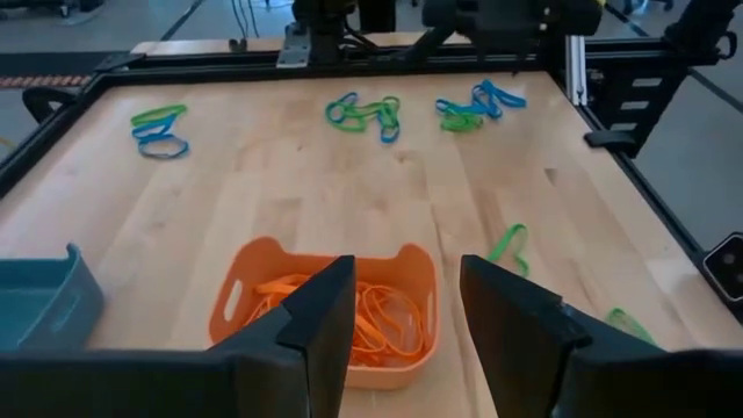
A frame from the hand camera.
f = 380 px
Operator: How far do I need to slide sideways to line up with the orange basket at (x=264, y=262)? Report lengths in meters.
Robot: 0.103 meters left
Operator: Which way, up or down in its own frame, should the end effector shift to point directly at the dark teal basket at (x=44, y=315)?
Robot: down
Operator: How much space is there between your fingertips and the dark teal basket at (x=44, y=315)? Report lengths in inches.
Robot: approx. 11.2 inches
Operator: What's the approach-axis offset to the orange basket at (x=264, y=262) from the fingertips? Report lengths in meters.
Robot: approx. 0.182 meters
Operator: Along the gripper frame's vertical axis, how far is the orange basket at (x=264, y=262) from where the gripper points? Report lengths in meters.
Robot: 0.091 meters down
